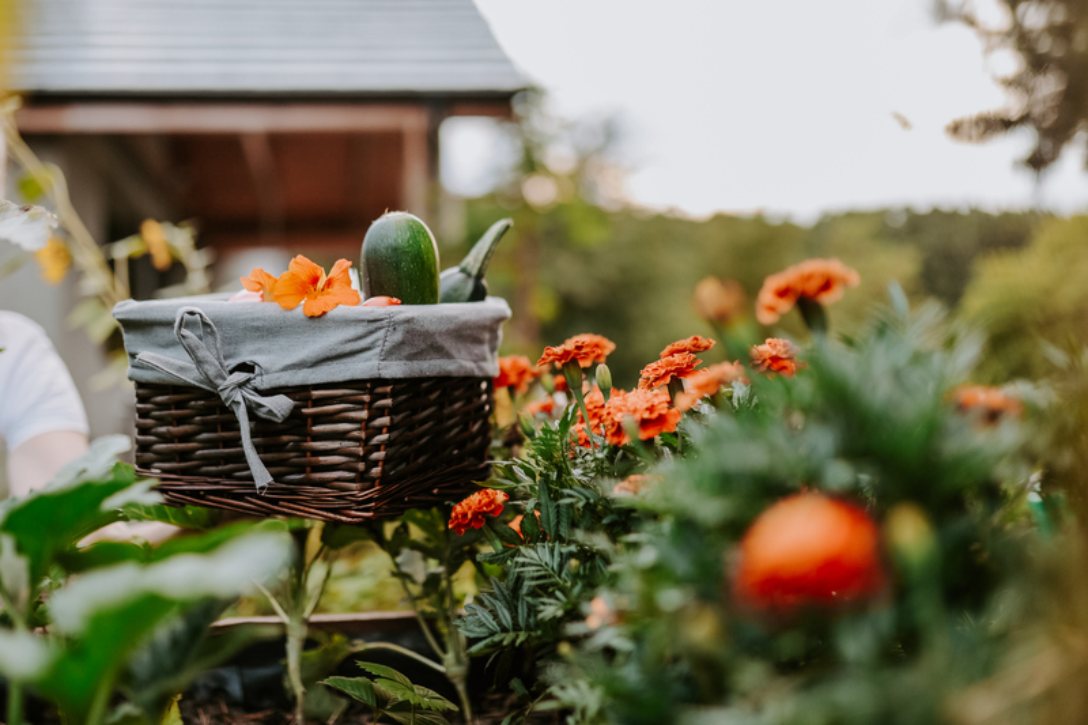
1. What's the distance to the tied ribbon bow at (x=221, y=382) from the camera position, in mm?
It's about 632 mm away.
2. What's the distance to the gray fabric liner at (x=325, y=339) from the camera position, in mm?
It's about 627 mm away.
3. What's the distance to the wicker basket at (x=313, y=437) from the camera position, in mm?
It's about 648 mm away.
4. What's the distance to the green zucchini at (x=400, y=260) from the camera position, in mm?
It's about 704 mm away.
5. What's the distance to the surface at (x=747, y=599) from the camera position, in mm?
It's about 412 mm away.
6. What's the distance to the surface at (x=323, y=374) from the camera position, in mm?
It's about 630 mm away.
